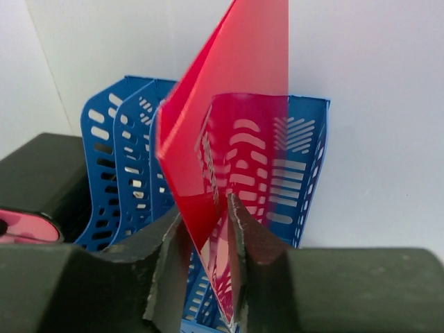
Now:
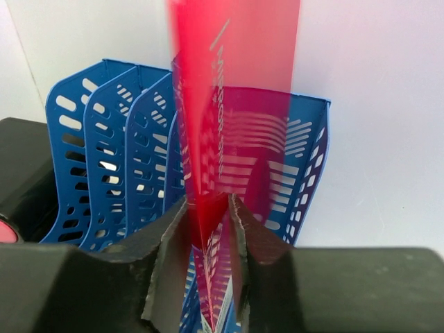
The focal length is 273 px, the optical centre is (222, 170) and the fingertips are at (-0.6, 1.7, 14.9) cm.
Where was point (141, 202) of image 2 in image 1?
[163, 202]
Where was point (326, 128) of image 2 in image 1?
[325, 125]
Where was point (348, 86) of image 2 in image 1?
[347, 85]
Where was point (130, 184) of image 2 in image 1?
[154, 186]
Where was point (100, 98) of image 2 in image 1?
[125, 110]
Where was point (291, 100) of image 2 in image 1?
[292, 102]
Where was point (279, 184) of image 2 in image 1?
[287, 179]
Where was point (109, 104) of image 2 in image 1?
[133, 115]
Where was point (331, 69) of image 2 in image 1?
[329, 71]
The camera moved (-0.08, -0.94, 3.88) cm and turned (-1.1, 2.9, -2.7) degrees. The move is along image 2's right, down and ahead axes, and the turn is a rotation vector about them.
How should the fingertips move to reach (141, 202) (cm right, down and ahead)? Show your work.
In image 1: (163, 202)
Lens distortion: small
Corrected for the turn = (163, 202) rotated by (1.1, -2.9, 2.7) degrees = (147, 194)
Disparity in y = 194 - 202 = -8 px, too small to triangulate
Depth ~ 37.8 cm
Right of the camera = (x - centre x) * depth / focal length = (141 - 222) * 37.8 / 273 = -11.2 cm
Down from the camera = (y - centre y) * depth / focal length = (202 - 170) * 37.8 / 273 = 4.4 cm
From the fingertips = (right, down, depth) - fingertips = (-11.2, 4.4, 37.8) - (-0.6, 1.7, 14.9) = (-10.6, 2.7, 22.9) cm
If I closed now, would that point be between the fingertips? no
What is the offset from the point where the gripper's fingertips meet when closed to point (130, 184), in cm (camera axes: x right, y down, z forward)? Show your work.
In image 1: (154, 186)
Lens distortion: small
Corrected for the turn = (154, 186) rotated by (1.1, -2.9, 2.7) degrees = (139, 177)
Disparity in x = 139 - 130 = 9 px, too small to triangulate
Depth ~ 33.5 cm
Right of the camera = (x - centre x) * depth / focal length = (130 - 222) * 33.5 / 273 = -11.3 cm
Down from the camera = (y - centre y) * depth / focal length = (184 - 170) * 33.5 / 273 = 1.7 cm
From the fingertips = (right, down, depth) - fingertips = (-11.3, 1.7, 33.5) - (-0.6, 1.7, 14.9) = (-10.7, 0.0, 18.6) cm
If I closed now, would that point be between the fingertips? no
